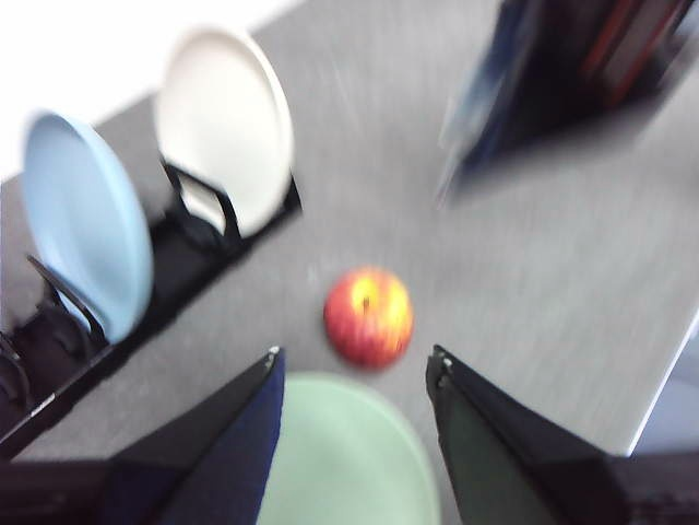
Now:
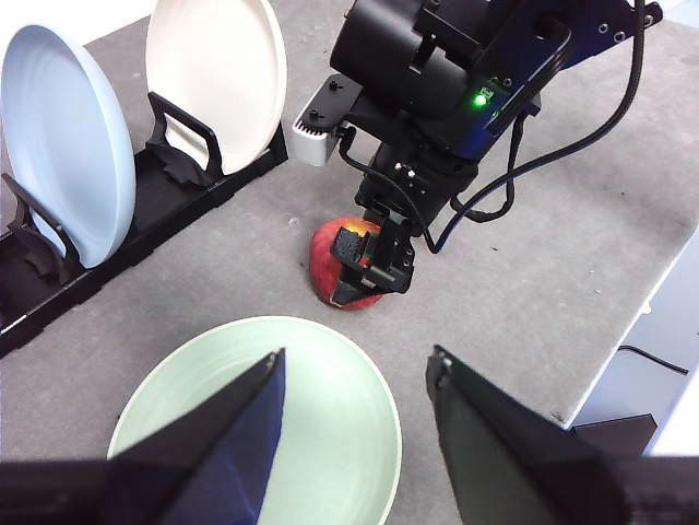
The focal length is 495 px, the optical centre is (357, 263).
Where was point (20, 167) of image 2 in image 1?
[45, 248]
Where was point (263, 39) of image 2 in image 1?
[270, 103]
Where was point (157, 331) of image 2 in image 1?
[183, 402]
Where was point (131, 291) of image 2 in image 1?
[156, 361]
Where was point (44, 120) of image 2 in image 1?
[64, 201]
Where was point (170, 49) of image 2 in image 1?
[182, 120]
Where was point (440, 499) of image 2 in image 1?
out of view
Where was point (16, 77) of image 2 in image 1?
[36, 162]
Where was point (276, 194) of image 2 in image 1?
[294, 249]
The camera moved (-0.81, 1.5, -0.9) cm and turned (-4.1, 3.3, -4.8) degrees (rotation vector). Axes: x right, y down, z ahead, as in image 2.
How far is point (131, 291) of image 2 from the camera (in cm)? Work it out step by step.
Same point in image 1: (156, 361)
Lens distortion: small
Without the rotation = (156, 361) rotated by (4.1, -3.3, 4.8) degrees = (118, 308)
Disparity in y = 308 − 291 = 17 px
Pixels from centre = 308 − 263 = 45 px
Depth = (focal length × move down − pixels from centre × move ahead) / disparity = (495 × 1.5 − 45 × (-0.9)) / 17 = (742.5 − (-40.5)) / 17 = 783 / 17 = 46.1 cm
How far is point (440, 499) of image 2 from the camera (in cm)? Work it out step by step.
Same point in image 1: out of view, so can't triangulate
Depth ≈ 34.1 cm
